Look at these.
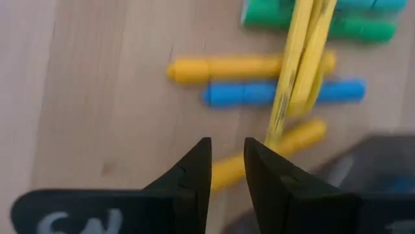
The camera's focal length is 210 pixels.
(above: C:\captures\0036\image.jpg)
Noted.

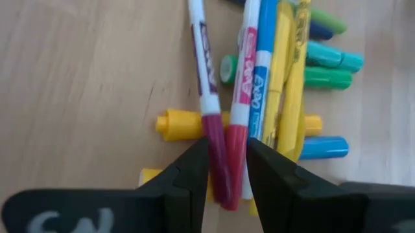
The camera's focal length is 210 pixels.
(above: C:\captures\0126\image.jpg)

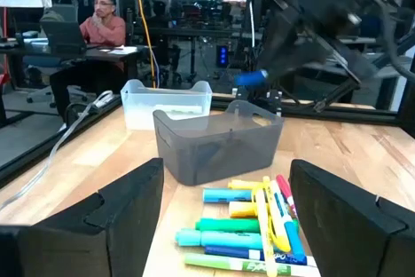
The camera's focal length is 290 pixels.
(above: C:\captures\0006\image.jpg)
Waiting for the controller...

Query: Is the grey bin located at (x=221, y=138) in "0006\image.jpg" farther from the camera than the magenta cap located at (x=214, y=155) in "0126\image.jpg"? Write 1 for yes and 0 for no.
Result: 1
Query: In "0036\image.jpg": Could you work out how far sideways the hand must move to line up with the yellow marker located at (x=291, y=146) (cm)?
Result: right: 5.2
